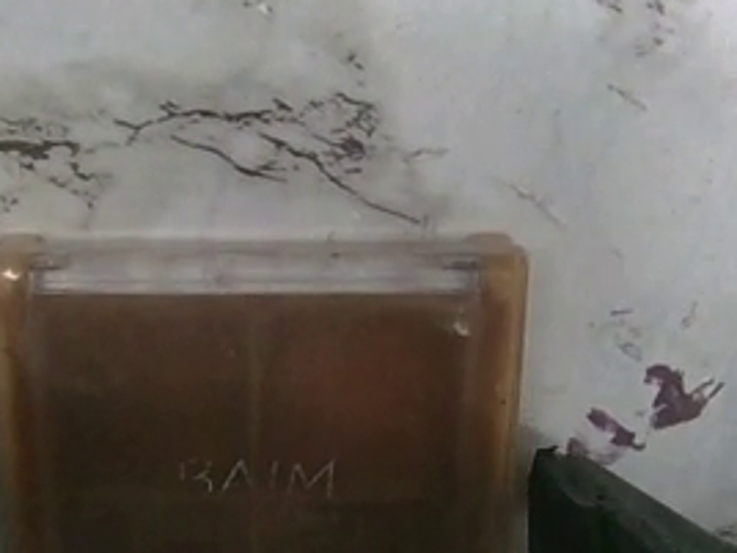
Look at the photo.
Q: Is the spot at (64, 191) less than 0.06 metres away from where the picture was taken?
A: Nope.
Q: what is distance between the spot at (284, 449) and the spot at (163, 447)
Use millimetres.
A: 16
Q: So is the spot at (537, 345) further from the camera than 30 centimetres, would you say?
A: Nope.
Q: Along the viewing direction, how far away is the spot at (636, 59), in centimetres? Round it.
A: 14
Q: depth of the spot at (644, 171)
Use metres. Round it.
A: 0.14
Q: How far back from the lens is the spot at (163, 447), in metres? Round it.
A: 0.14
